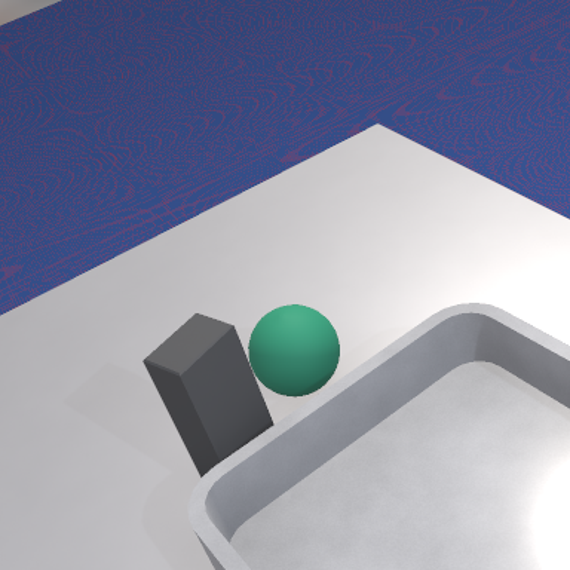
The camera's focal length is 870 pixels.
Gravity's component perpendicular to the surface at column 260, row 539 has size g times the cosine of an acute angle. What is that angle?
Approximately 0°
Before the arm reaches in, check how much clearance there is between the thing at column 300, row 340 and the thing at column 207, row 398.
Approximately 0.023 metres
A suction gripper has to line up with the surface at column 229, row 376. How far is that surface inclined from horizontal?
Approximately 90°
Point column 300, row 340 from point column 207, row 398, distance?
Approximately 0.072 metres
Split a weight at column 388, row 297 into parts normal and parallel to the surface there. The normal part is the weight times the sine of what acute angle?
Approximately 90°
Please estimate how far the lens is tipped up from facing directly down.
Approximately 56°
